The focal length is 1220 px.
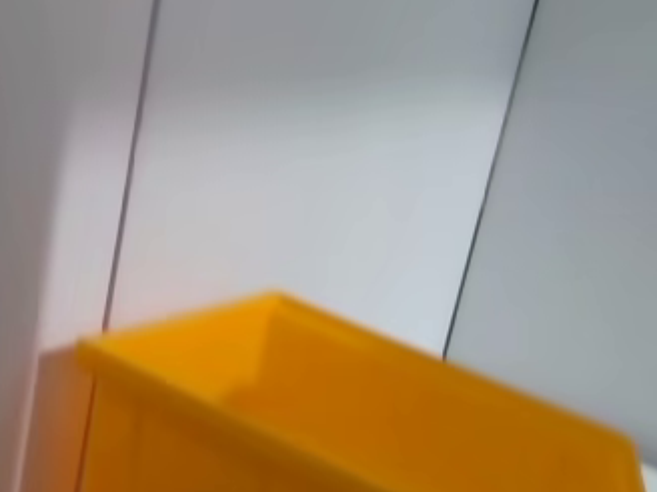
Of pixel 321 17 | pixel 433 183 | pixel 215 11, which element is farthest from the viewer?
pixel 433 183

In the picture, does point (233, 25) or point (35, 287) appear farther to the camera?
point (233, 25)

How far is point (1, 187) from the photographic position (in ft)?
1.418

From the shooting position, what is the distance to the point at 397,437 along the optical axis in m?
0.548

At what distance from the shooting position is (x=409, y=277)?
2.577 feet

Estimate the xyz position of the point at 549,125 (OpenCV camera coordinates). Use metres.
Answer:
(0.148, -0.081, 0.828)

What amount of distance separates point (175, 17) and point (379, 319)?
0.322 m

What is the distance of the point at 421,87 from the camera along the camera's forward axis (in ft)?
2.319

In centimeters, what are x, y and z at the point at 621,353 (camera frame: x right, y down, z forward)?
(19.7, 7.2, 82.9)

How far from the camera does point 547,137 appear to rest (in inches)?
32.65

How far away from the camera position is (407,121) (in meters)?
0.706

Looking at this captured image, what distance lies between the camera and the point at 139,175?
0.501 m

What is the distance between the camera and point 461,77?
0.751 metres

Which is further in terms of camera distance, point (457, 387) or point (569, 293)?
point (569, 293)

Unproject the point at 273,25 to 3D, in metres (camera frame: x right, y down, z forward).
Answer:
(-0.025, -0.099, 0.553)

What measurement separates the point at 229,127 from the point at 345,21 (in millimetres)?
98

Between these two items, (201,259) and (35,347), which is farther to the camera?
(201,259)

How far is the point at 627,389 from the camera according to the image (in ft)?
2.724

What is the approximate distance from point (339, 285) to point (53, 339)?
24.5 centimetres

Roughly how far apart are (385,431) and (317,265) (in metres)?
0.141

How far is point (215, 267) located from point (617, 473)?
0.204 m

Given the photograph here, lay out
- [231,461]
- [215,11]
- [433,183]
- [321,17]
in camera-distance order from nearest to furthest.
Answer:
1. [231,461]
2. [215,11]
3. [321,17]
4. [433,183]

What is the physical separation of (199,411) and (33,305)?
8.0 cm
